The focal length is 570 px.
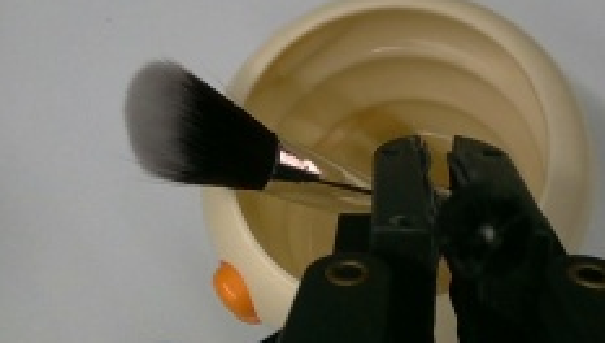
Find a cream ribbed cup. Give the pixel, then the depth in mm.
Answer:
(414, 74), 172 mm

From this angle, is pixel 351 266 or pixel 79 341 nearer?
pixel 351 266

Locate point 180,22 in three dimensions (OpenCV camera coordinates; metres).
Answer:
(-0.060, -0.075, 0.288)

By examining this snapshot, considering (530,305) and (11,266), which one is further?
(11,266)

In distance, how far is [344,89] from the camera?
0.174 metres

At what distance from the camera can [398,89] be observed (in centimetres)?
17.9

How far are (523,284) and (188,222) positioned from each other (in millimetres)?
194

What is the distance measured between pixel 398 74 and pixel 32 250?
0.611 ft

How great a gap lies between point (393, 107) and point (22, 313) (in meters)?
0.183

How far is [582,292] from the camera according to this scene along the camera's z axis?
6.7 centimetres

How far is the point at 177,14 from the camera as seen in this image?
11.40 inches

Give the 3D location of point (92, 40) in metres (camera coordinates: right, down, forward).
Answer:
(-0.105, -0.067, 0.298)

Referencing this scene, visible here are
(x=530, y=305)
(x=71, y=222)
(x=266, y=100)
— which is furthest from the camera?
(x=71, y=222)

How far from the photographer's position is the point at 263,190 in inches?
5.53

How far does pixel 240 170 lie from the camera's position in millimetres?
131

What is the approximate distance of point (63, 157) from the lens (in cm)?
27.9

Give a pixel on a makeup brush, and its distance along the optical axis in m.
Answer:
(206,139), 0.122 m

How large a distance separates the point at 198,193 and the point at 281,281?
0.448 ft

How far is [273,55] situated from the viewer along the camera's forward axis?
14.9 centimetres
